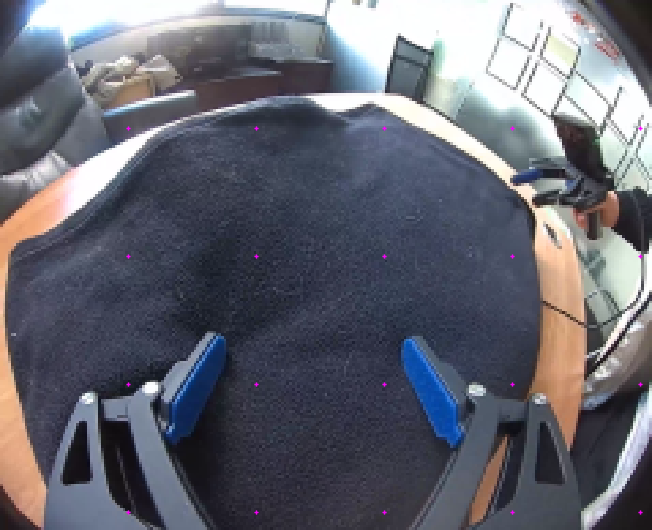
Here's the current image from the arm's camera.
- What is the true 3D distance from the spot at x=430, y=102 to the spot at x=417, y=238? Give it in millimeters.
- about 1910 millimetres
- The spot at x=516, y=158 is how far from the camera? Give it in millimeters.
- about 1190 millimetres
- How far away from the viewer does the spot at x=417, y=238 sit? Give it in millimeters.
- about 187 millimetres
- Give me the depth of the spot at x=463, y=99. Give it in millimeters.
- about 1246 millimetres
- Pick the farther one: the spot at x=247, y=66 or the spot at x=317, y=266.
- the spot at x=247, y=66
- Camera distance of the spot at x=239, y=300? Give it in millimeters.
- about 134 millimetres
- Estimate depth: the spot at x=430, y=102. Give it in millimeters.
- about 1433 millimetres
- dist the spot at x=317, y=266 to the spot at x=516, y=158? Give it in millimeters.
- about 1883 millimetres
